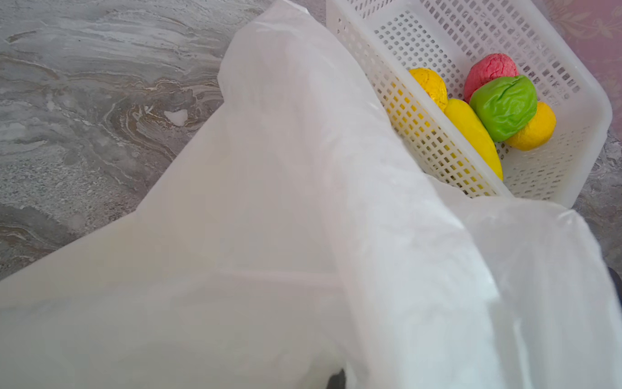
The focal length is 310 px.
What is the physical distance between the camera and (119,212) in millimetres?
294

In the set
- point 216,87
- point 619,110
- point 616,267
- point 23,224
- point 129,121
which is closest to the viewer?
point 23,224

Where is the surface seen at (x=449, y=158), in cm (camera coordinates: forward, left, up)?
(31.0, -14.8, 3.5)

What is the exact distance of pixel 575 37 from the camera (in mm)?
612

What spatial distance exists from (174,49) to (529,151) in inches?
18.54

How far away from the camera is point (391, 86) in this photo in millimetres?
308

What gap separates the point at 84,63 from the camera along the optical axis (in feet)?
1.093

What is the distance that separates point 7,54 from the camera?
0.319 metres

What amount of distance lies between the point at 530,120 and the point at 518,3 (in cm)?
14.5

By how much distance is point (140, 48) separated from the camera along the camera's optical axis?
35.2 centimetres

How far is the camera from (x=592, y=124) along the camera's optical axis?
0.360 m

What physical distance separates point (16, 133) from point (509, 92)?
1.626ft

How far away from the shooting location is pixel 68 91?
320 mm

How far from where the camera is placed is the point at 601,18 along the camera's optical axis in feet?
1.860

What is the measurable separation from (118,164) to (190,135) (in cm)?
6.7

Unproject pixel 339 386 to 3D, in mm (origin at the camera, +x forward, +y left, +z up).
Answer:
(64, -6, -40)

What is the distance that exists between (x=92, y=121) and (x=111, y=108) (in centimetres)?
1.9

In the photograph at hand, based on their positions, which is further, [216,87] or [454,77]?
[454,77]

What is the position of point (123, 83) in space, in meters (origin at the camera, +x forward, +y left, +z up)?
(0.335, 0.182, 0.101)

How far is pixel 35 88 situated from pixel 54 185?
9.1 cm

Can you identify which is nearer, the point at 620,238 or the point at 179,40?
the point at 179,40

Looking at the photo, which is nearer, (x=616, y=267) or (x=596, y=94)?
(x=596, y=94)

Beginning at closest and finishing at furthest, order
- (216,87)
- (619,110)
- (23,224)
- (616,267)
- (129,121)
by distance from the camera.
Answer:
1. (23,224)
2. (129,121)
3. (216,87)
4. (616,267)
5. (619,110)
